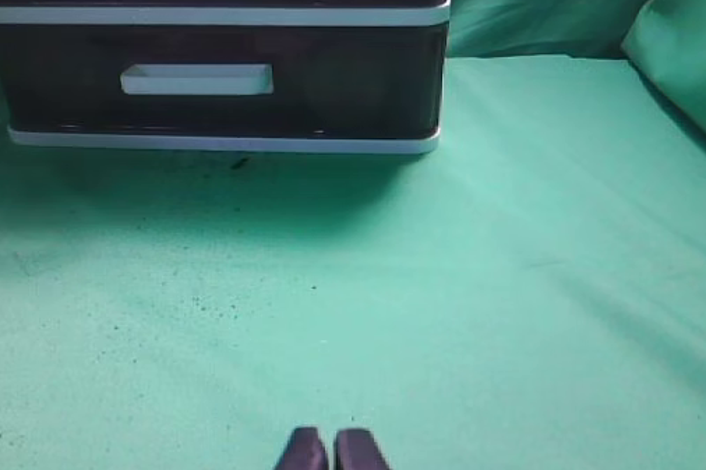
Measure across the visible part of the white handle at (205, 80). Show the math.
Actual size ~ 9.8 cm
Opposite edges: (122, 80), (271, 80)
Size in pixels = 271 - 122 = 149 px
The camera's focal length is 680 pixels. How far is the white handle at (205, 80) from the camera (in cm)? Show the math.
Distance from the camera = focal length * actual size / size in pixels = 680 * 9.8 / 149 = 44.7 cm
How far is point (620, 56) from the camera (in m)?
0.63
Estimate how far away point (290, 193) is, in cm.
44.5
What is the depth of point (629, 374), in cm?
30.2
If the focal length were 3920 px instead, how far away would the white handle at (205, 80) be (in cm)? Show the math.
Distance from the camera = focal length * actual size / size in pixels = 3920 * 9.8 / 149 = 257.8 cm
